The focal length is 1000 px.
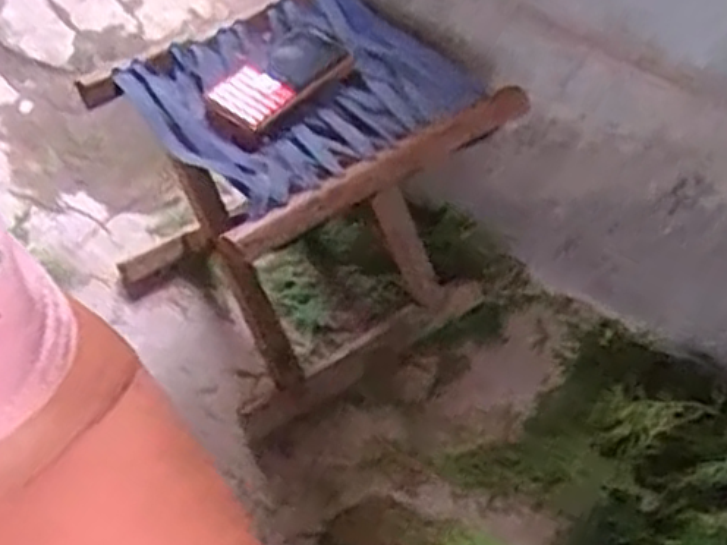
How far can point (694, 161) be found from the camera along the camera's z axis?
31.24 inches

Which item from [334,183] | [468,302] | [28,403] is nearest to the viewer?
[28,403]

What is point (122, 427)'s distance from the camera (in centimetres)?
28.0

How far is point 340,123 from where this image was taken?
729mm

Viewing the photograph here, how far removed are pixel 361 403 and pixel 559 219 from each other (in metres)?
0.244

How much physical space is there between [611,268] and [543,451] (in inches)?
7.14

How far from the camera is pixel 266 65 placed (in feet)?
2.518

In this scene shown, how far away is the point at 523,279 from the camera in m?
0.954

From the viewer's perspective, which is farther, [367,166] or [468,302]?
[468,302]

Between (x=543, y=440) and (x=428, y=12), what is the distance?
37.8 centimetres

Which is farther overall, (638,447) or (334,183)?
(638,447)

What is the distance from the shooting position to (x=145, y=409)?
28.7cm

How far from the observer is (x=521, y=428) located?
2.862 ft

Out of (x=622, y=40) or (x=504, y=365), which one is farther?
(x=504, y=365)

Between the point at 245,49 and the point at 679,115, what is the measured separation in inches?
13.10

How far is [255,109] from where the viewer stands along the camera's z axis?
73.2cm

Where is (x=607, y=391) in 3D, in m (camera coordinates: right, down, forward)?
(0.203, 0.100, 0.852)

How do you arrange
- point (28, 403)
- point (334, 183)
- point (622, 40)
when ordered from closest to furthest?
point (28, 403) < point (334, 183) < point (622, 40)

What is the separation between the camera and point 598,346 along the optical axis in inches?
36.21

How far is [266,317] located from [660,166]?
33.4 cm

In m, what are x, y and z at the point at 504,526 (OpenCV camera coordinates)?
(0.111, 0.201, 0.794)

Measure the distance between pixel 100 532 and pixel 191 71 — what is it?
0.544 m

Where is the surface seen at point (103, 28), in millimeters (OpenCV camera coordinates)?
(-293, -275, 1113)
